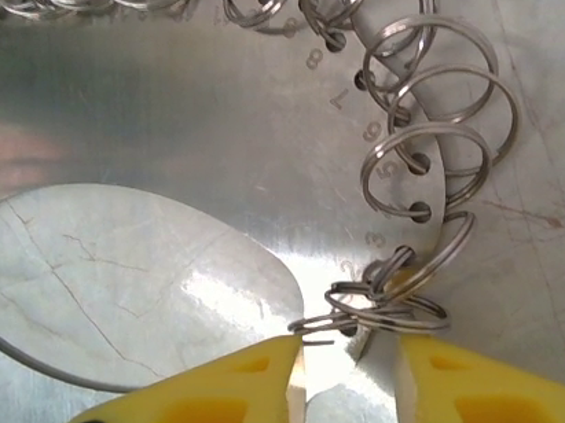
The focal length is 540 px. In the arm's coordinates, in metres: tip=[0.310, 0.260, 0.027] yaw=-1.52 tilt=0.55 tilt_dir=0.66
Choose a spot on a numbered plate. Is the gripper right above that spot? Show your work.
Numbered plate: pixel (213, 116)
Spot straight below the gripper: (373, 335)
Gap right in the picture ≈ -0.036 m
Gap up in the picture ≈ 0.045 m
Picture right, in the arm's axes = (cos(yaw), sin(yaw)) = (cos(-1.52), sin(-1.52)) = (0.051, -0.999)
Picture up, in the arm's axes = (-sin(yaw), cos(yaw)) = (0.999, 0.051)
Move = gap right * picture right + gap up * picture up = -0.036 * (0.051, -0.999) + 0.045 * (0.999, 0.051) = (0.043, 0.038) m
Goal = tip + move = (0.310, 0.260) + (0.043, 0.038) = (0.353, 0.298) m
Distance to move = sqrt(0.043^2 + 0.038^2) = 0.057 m
Lined up (within 0.02 m)? 0.057 >= 0.02, so no
